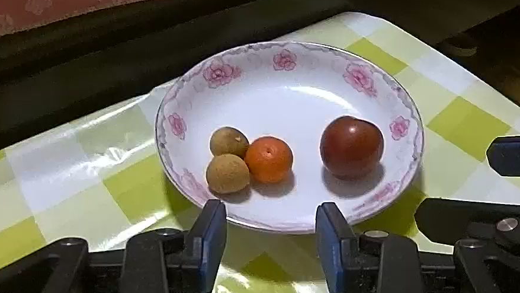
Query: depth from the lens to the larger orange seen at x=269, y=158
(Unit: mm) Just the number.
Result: 275
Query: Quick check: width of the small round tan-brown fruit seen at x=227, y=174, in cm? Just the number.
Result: 2.6
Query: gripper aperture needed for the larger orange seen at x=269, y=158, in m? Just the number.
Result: 0.030
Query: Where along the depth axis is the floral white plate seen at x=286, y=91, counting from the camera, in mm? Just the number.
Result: 353
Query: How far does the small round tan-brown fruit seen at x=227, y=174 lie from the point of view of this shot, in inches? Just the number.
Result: 10.5
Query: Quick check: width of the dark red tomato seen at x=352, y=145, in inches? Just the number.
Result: 1.6
